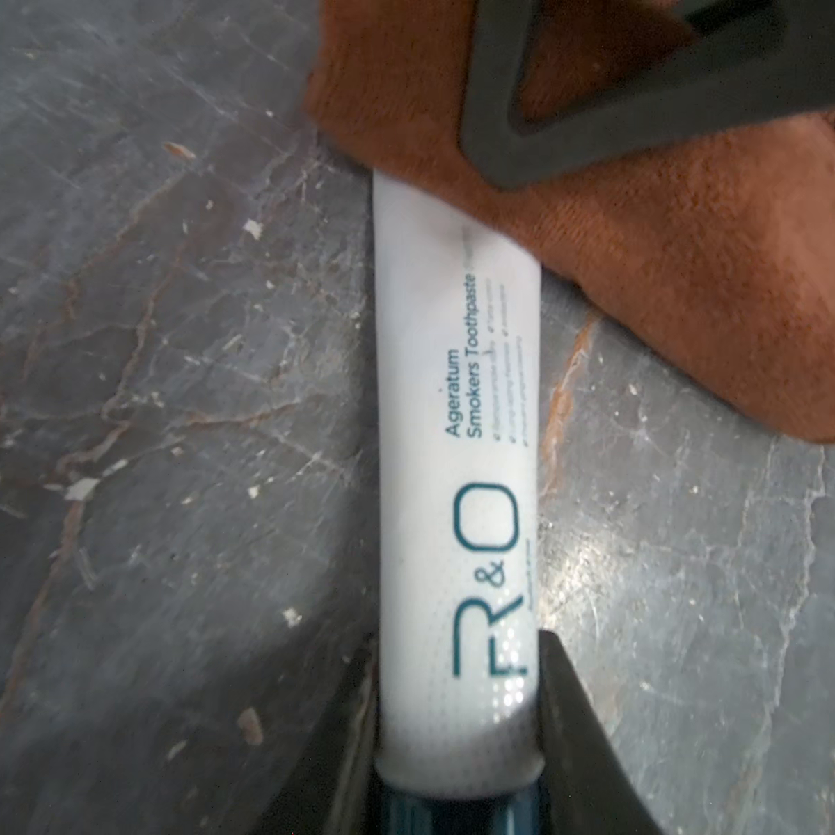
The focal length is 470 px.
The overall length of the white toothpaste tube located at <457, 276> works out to 4.2 inches.
